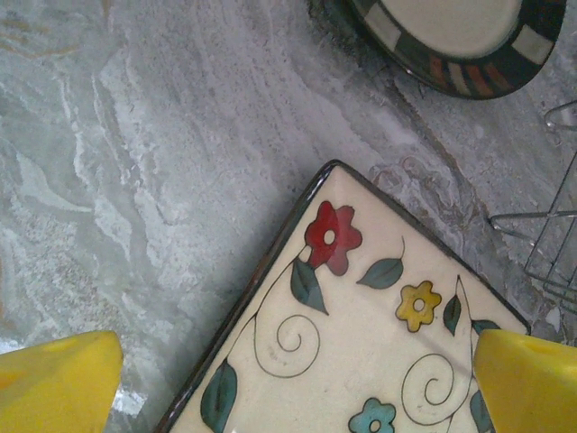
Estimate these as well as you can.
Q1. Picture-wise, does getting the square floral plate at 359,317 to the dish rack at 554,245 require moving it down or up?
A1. Up.

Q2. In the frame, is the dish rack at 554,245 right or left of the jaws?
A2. Right.

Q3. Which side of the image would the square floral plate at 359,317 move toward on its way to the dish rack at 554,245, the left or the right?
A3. Right.

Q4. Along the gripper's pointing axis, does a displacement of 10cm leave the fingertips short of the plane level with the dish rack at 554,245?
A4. Yes.

